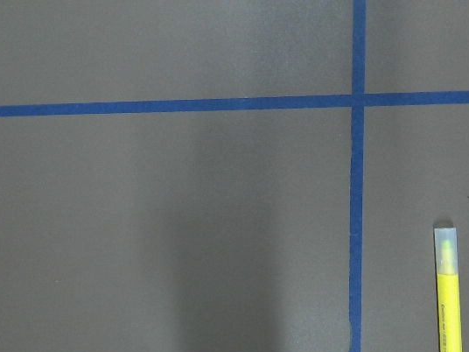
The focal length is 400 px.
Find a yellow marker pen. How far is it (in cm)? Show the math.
Location: (451, 315)
Edge pixels: (438, 313), (460, 312)
Span in the image = √((460 − 438)² + (313 − 312)²) = 22 px
Real span ≈ 1.7 cm
Distance = focal length × real span ÷ span in the image = 400 × 1.7 ÷ 22 = 30.9 cm
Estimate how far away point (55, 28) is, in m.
0.364
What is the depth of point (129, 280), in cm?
36.4
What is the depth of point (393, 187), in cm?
33.0
